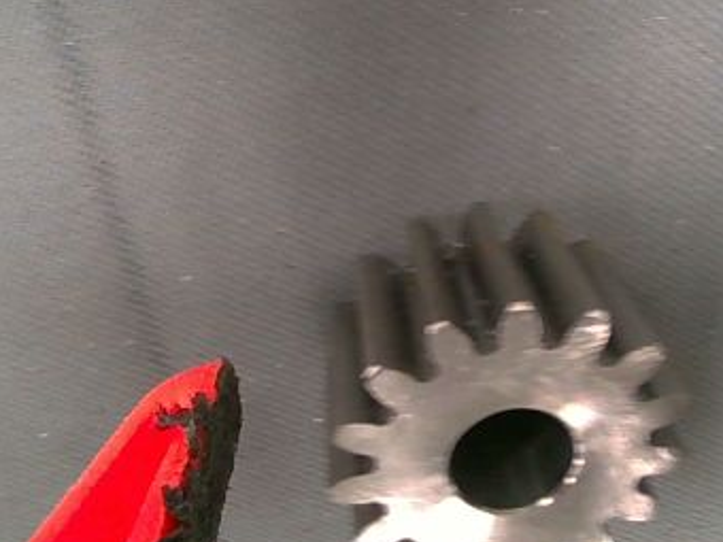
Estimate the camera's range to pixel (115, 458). Depth: 7.8 cm.
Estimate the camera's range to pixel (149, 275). Depth: 11.0 cm.
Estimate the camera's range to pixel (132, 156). Depth: 10.2 cm.
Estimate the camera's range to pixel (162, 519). Depth: 7.3 cm.
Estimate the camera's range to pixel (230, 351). Depth: 11.7 cm.
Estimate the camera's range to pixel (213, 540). Depth: 8.4 cm.
